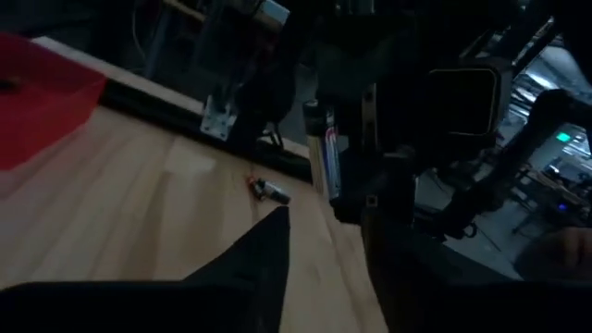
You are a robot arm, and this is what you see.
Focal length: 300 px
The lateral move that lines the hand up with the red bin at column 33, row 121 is 27.7 cm to the left.
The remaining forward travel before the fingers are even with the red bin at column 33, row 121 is 20.0 cm.
